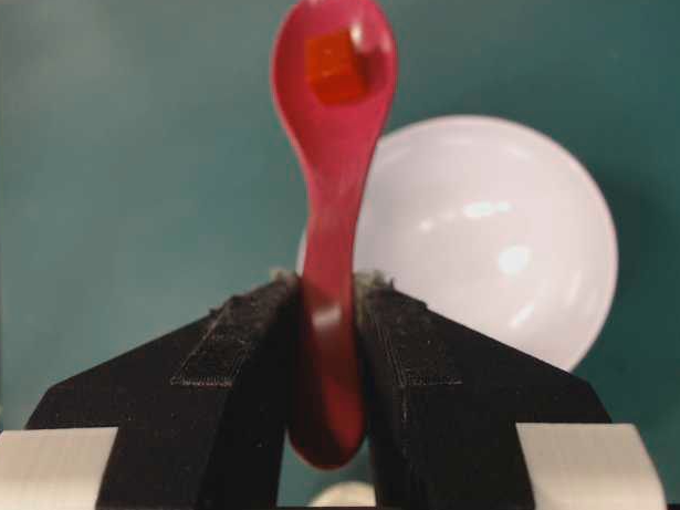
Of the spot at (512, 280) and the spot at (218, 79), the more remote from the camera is the spot at (218, 79).
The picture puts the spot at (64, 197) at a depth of 533 mm.
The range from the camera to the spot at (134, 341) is 469 mm.
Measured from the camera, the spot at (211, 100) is 518 mm away.
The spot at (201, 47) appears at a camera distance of 539 mm.
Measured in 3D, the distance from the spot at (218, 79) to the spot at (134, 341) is 197 mm.
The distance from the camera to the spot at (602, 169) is 405 mm.
